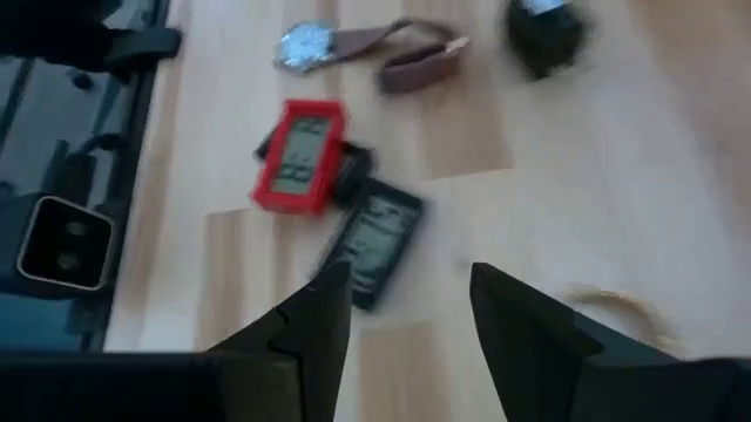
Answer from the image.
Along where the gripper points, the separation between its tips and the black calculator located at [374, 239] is 7.3 centimeters.
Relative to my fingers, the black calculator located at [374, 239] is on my left.
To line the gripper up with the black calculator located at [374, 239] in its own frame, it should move 1.1 centimeters left and 2.2 centimeters down.
